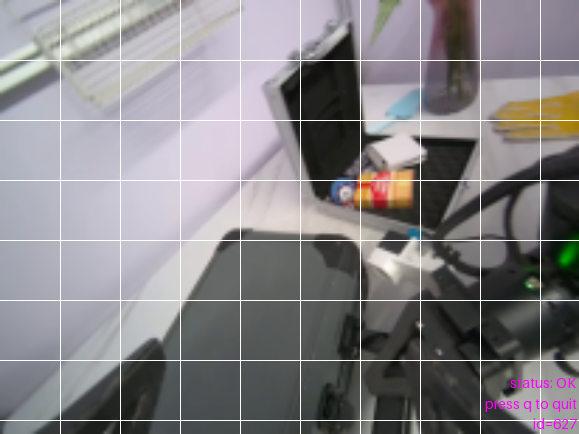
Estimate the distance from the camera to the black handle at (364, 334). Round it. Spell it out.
twenty-four centimetres

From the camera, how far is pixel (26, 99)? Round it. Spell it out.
thirty-eight centimetres

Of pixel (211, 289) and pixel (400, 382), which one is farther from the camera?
pixel (211, 289)

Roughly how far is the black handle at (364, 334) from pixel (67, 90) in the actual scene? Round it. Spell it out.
fifty-six centimetres

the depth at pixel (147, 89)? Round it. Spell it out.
forty-seven centimetres

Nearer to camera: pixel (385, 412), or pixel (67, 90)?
pixel (385, 412)

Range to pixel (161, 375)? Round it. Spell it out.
nine centimetres

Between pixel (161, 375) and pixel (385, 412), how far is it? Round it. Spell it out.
eighteen centimetres

